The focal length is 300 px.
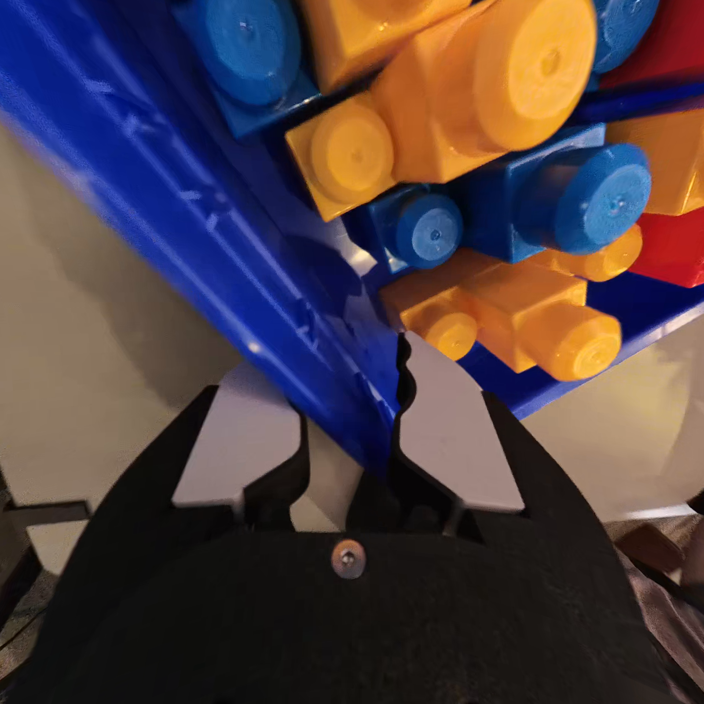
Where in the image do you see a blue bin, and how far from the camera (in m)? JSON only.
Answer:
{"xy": [183, 213], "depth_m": 0.068}

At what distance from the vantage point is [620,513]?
1.458 feet

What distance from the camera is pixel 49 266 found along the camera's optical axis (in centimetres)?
13.7

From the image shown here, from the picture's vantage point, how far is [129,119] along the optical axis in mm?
66

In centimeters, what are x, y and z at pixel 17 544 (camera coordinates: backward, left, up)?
(-115.3, 130.7, -75.2)

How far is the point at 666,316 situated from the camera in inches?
6.76

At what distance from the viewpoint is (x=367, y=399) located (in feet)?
0.409

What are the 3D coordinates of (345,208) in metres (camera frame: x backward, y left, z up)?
(-0.110, 0.002, 0.053)

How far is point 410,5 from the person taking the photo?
0.206ft

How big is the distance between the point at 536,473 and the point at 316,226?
13.7cm

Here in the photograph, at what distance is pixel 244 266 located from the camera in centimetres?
8.3

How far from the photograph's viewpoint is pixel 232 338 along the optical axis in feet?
0.229

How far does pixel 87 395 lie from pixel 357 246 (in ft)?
0.583

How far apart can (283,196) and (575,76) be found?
0.372ft

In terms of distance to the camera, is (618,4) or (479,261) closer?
(618,4)

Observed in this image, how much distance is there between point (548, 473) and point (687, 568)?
75.0 cm

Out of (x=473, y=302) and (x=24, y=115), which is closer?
(x=24, y=115)

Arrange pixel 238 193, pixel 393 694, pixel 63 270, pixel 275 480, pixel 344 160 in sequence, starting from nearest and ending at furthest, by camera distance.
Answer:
pixel 393 694
pixel 275 480
pixel 344 160
pixel 238 193
pixel 63 270

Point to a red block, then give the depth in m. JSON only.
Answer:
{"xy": [674, 247], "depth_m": 0.126}
